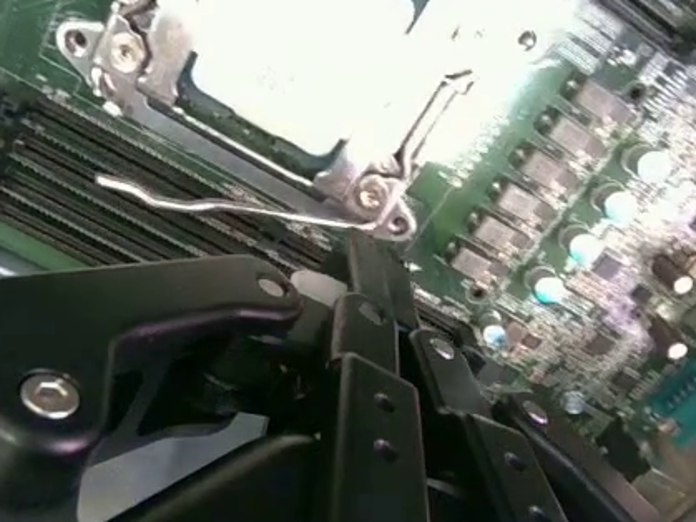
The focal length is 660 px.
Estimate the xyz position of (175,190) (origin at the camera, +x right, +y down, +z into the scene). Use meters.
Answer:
(-0.047, -0.019, 0.178)

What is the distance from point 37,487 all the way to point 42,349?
1.6 centimetres

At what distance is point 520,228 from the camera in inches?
7.39

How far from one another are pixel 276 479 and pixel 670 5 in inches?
5.86

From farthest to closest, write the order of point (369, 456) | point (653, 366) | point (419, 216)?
1. point (653, 366)
2. point (419, 216)
3. point (369, 456)

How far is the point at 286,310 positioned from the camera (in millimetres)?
108

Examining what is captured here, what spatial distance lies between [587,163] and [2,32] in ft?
0.505

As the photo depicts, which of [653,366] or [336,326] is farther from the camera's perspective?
[653,366]

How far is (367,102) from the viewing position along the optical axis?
166 mm

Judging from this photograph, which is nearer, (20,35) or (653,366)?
(20,35)

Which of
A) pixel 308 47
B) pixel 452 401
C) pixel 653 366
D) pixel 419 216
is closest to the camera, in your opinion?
pixel 452 401

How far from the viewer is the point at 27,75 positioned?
6.54 inches

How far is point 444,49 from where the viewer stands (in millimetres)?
163

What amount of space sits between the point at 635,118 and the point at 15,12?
0.521 feet

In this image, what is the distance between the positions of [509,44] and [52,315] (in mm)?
130

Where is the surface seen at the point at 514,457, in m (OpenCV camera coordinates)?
(0.024, 0.029, 0.095)

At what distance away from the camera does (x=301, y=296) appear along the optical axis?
0.121 meters

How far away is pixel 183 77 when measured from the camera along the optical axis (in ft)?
0.529

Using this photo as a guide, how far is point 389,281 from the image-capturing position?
0.141m

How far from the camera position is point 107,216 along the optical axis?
180 millimetres

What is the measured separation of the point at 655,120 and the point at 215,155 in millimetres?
116

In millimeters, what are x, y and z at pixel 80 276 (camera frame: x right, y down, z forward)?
(-37, 2, 89)

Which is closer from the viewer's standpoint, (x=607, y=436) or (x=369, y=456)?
(x=369, y=456)
